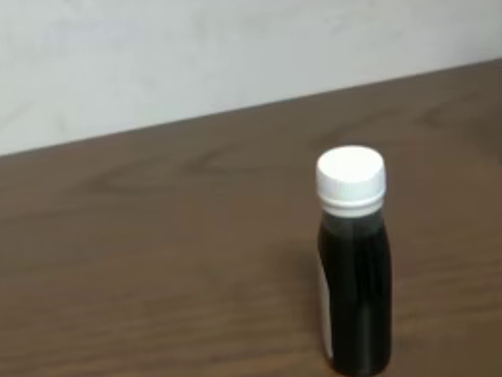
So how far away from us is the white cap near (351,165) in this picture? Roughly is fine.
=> Approx. 28 centimetres
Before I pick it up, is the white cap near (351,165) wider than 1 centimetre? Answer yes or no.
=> Yes
